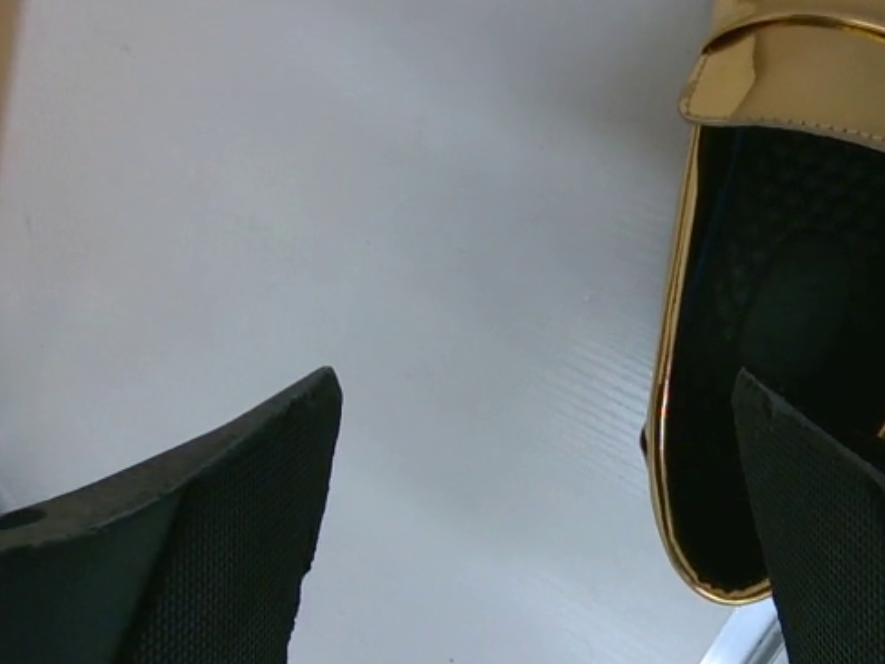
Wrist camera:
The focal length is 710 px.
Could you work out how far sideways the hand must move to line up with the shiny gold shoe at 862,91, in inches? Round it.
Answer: right 3 inches
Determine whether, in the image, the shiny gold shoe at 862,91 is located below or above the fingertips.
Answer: above
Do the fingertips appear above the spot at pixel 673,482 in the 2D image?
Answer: yes
